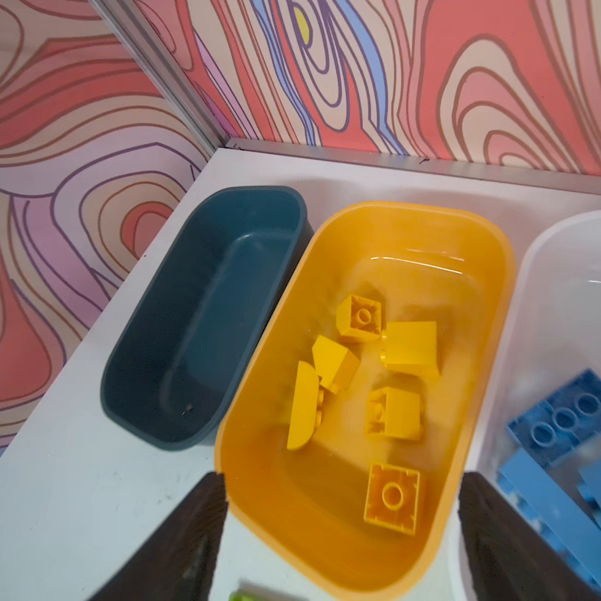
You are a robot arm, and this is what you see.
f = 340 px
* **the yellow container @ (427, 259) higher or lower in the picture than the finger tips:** Higher
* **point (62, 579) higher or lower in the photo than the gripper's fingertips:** Lower
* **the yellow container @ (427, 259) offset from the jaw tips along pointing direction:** 9.0 inches
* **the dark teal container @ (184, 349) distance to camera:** 15.1 inches
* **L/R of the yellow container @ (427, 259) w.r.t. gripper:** Right
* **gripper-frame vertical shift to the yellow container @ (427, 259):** 0.9 inches down
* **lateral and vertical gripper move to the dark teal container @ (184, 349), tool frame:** 6.7 inches left, then 5.2 inches down
